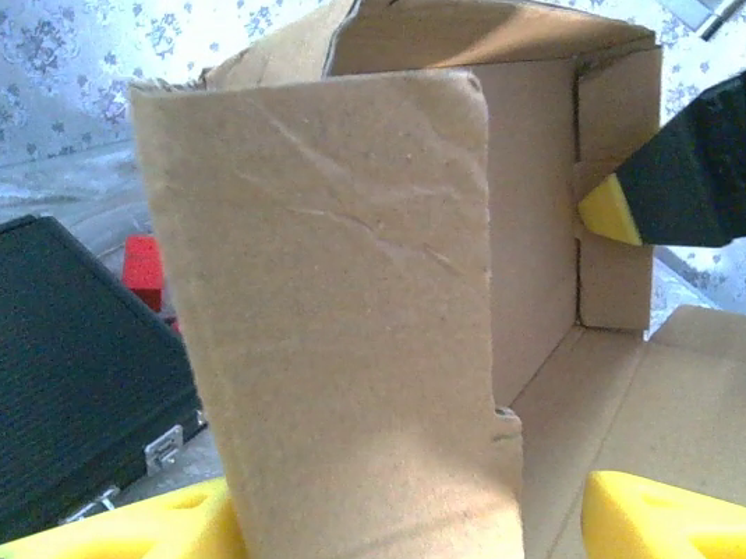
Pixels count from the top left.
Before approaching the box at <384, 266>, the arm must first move 0.5 centimeters left and 4.6 centimeters up.
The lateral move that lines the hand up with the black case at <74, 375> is 21.2 centimeters left.
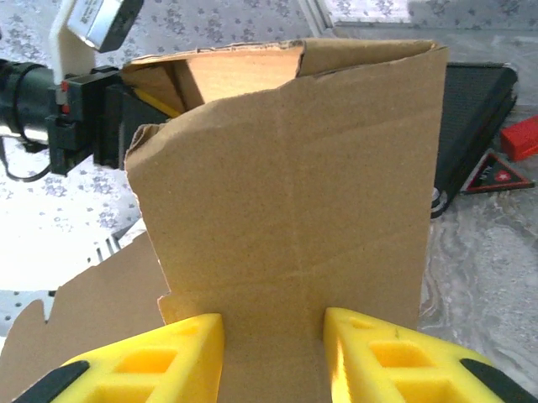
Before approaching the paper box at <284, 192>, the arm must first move 0.2 centimeters right and 3.9 centimeters up.
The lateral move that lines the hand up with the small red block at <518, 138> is 27.8 centimeters right.
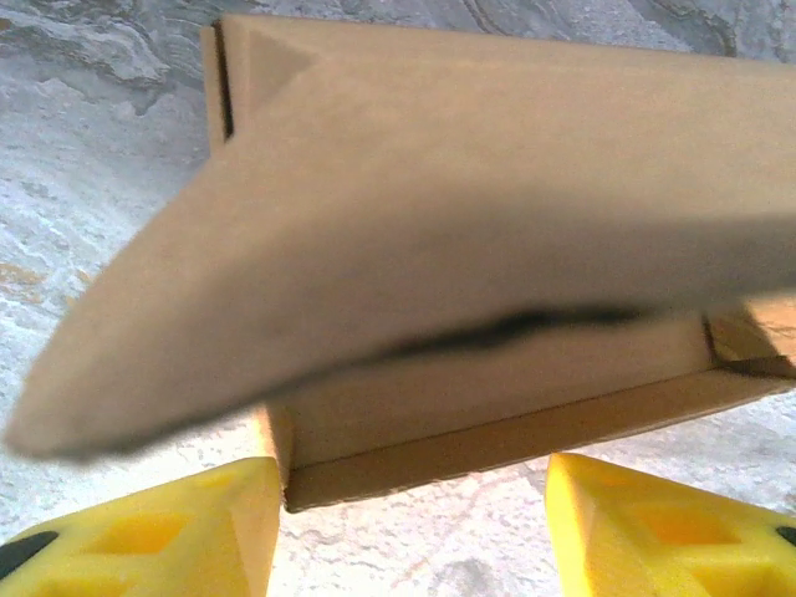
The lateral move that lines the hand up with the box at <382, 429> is 1.0 centimeters left.
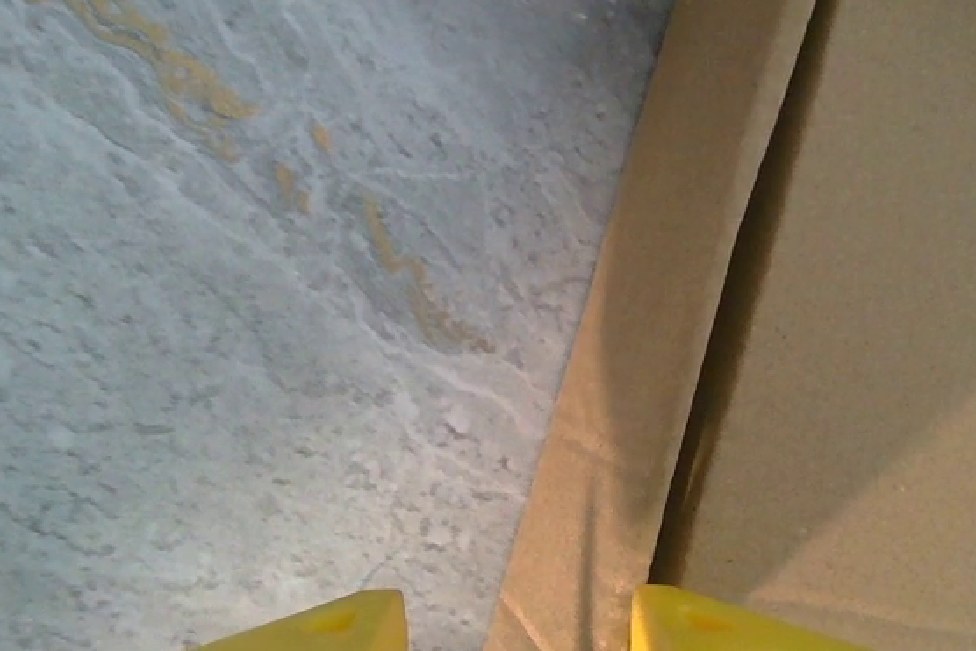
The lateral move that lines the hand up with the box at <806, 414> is 4.1 centimeters right.
